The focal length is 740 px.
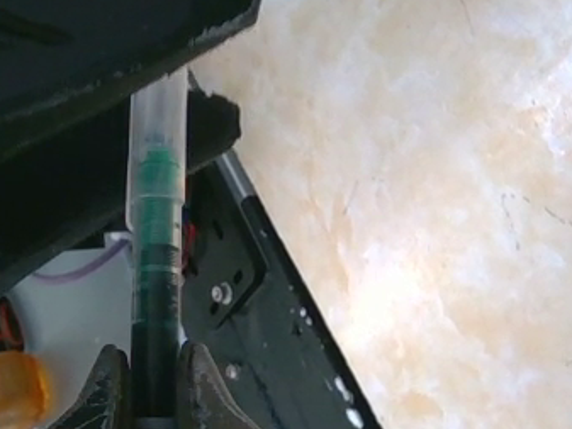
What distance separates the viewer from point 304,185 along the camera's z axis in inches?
16.07

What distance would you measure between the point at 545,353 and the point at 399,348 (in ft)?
0.251

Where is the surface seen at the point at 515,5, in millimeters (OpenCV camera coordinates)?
(87, -81, 305)

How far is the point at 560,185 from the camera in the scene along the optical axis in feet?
0.963

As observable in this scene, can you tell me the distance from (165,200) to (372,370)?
0.251m

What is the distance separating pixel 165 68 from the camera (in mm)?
127

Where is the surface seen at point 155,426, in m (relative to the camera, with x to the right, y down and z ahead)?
(-0.018, 0.029, 0.099)

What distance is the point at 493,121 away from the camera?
0.315 metres

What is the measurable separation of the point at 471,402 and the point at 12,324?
23.57 inches

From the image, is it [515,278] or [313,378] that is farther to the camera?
[313,378]

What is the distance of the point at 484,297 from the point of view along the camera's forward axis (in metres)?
0.322

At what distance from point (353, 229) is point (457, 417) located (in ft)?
0.341

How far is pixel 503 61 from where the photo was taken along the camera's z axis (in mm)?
310

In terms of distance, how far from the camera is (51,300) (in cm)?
70.9

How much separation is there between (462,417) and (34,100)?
26.9 cm

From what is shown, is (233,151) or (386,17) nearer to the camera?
(386,17)

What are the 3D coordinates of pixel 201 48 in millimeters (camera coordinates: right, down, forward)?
(-15, -29, 129)

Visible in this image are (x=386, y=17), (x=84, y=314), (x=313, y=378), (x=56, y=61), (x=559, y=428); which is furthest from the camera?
(x=84, y=314)

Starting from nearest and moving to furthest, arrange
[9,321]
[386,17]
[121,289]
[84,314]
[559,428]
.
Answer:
[559,428] < [386,17] < [121,289] < [84,314] < [9,321]

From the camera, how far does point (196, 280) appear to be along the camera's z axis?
18.87 inches

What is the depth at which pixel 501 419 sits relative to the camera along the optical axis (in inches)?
12.48

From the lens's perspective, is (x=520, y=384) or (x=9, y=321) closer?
(x=520, y=384)

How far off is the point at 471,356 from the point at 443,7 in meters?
0.151
